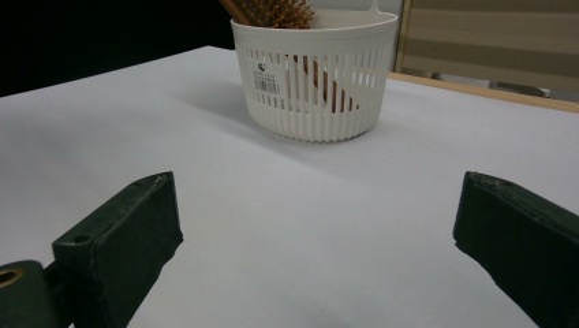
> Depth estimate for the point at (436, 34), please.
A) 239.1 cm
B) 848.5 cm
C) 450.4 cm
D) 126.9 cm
D
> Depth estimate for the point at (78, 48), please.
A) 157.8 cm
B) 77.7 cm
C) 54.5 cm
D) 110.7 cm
B
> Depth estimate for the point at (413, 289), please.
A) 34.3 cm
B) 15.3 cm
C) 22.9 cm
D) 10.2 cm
B
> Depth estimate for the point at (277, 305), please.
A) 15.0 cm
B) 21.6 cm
A
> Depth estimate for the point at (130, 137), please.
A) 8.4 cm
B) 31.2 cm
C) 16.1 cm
B
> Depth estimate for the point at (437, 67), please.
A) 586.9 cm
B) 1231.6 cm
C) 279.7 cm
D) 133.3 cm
D
